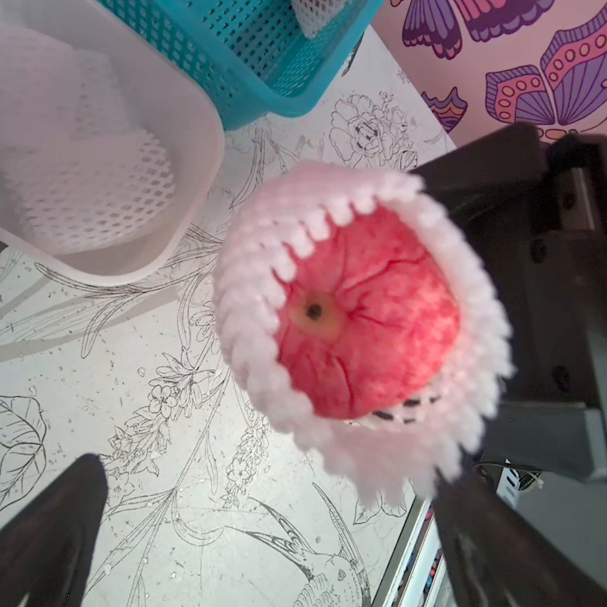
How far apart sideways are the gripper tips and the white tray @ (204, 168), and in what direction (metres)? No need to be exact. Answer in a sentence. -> To line the gripper up with the white tray @ (204, 168), it needs to move 0.05 metres to the left.
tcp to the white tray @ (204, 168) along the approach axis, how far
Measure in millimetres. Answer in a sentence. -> The gripper's remaining advance to be level with the white tray @ (204, 168) is 217 millimetres.
